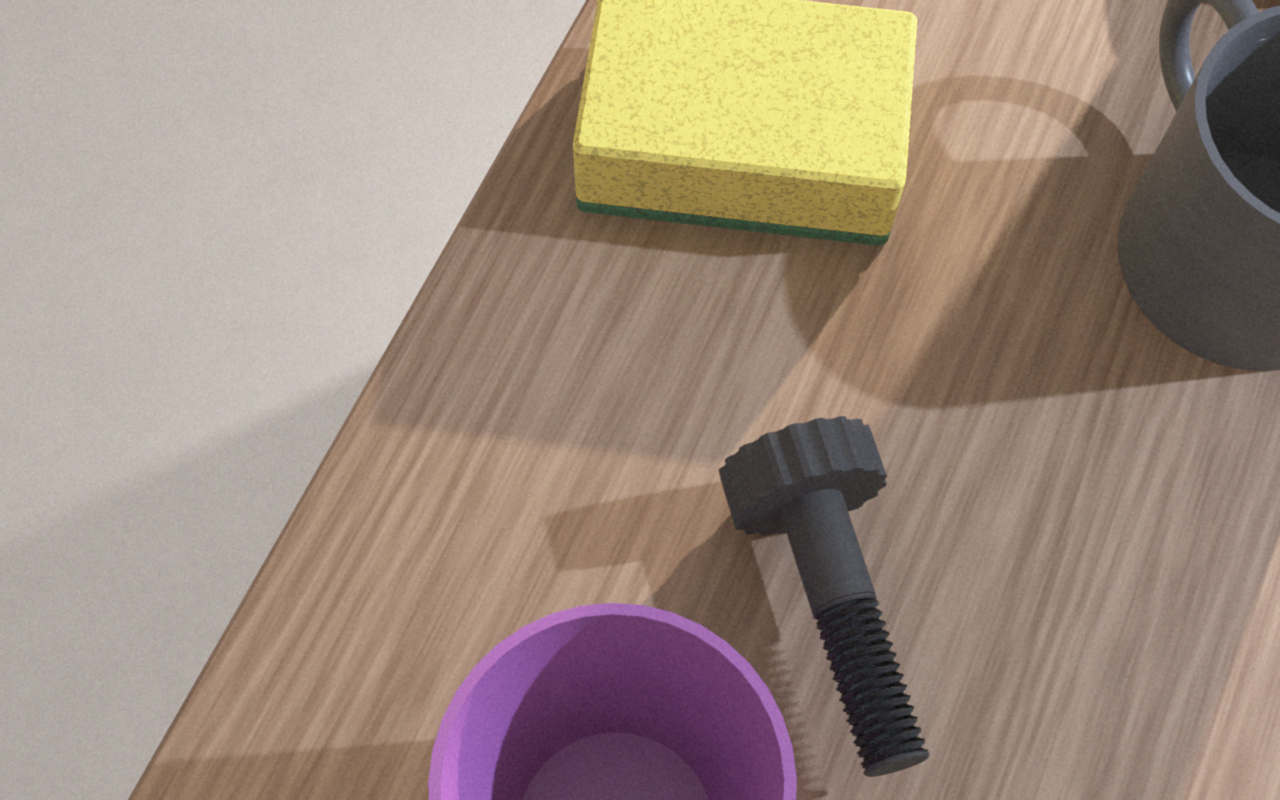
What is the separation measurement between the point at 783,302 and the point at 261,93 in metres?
1.187

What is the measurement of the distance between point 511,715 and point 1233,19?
305mm

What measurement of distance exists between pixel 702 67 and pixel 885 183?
0.072 meters

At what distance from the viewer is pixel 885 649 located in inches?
18.09

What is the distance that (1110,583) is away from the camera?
497mm

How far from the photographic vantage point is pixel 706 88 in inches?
20.61

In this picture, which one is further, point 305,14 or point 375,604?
point 305,14

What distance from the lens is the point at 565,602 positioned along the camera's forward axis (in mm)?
494

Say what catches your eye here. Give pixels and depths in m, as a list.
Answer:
- sponge [747,116]: 0.519 m

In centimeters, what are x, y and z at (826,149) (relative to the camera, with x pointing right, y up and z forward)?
(6.0, 8.0, 51.4)

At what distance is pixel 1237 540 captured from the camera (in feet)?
1.651

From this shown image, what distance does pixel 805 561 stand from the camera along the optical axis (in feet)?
1.539

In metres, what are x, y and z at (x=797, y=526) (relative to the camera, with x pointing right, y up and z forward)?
(0.046, -0.037, 0.472)

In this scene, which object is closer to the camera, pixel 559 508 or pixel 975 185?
pixel 559 508

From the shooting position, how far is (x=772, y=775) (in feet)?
1.322

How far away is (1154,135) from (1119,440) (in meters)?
0.119

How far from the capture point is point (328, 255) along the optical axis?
153.5cm

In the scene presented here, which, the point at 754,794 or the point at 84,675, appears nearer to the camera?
the point at 754,794
